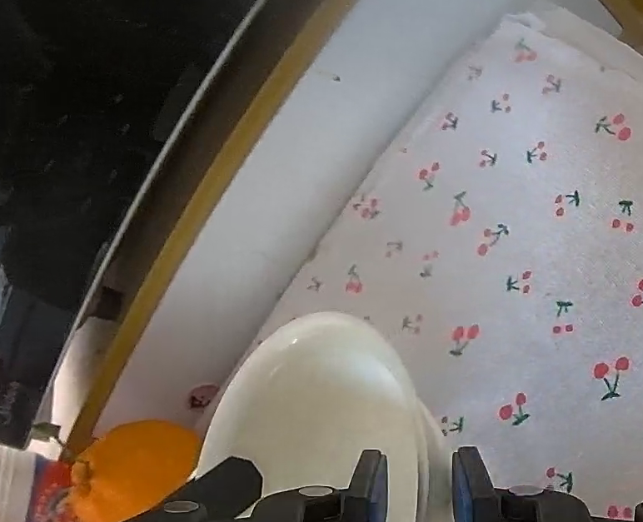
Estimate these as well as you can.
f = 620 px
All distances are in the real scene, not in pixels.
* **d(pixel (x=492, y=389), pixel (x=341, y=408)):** 8.3 cm
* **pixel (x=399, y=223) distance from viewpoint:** 32.1 cm
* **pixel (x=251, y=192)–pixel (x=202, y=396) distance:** 14.4 cm
